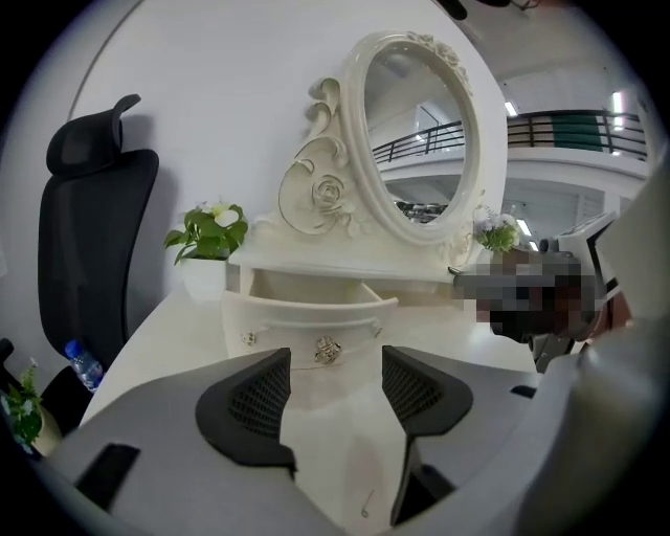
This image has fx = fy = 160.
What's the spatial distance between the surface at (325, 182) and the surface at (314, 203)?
4.1 centimeters.
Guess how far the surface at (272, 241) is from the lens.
27.0 centimeters.
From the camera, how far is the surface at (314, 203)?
26.1 centimeters.
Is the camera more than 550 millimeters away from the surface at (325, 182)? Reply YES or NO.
NO.
